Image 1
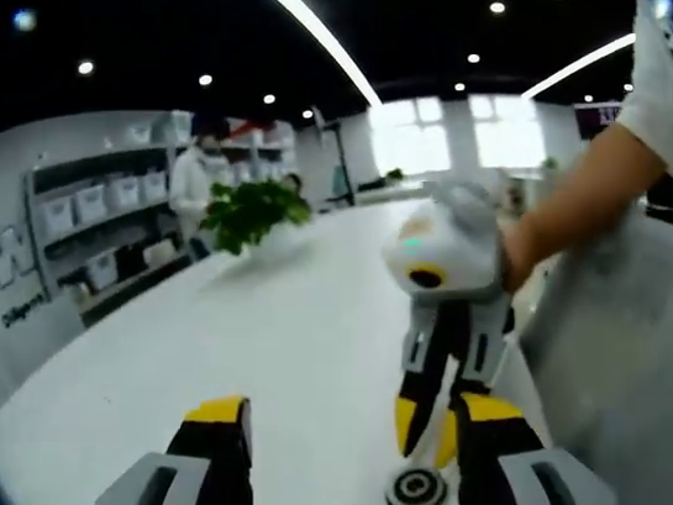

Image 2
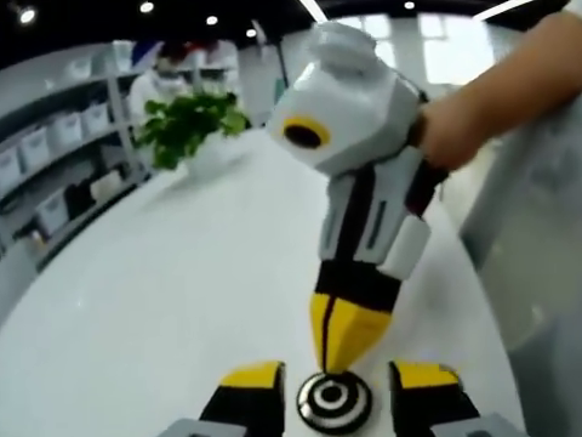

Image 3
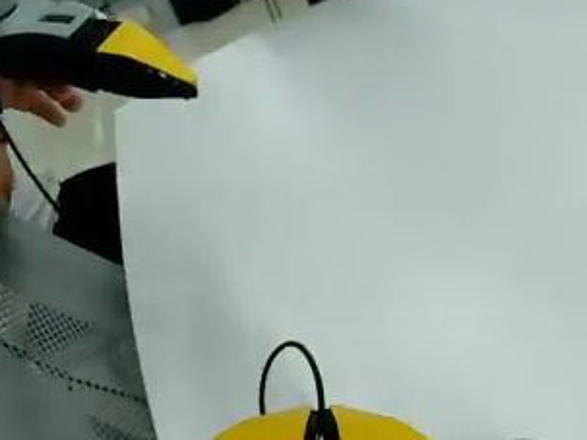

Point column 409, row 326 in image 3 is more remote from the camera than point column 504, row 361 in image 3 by 2.6 centimetres.
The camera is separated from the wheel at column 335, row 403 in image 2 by 11.7 centimetres.
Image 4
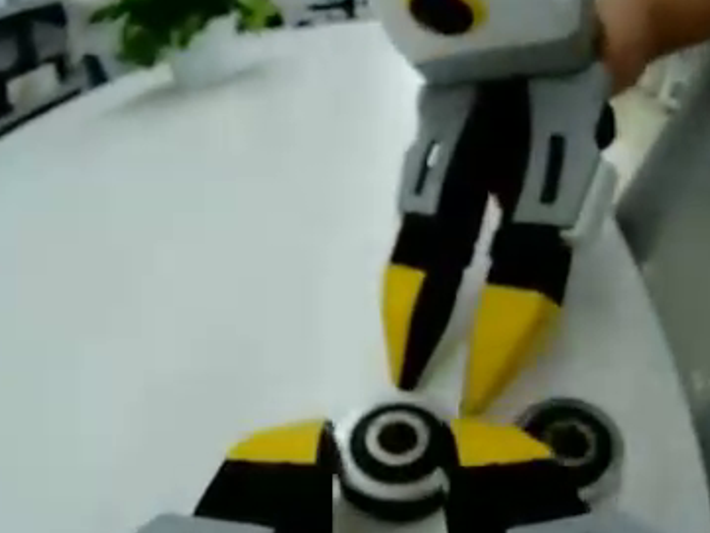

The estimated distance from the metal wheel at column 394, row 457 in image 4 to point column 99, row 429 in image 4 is 13.2 centimetres.
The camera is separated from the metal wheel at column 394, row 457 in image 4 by 12.0 centimetres.
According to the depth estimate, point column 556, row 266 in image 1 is 22.9 centimetres from the camera.
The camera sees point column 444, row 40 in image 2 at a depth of 331.1 centimetres.
